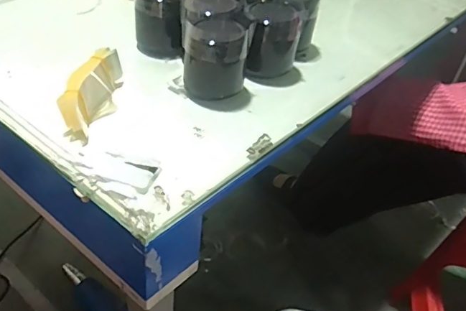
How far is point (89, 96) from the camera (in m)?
0.465
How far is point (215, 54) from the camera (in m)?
0.475
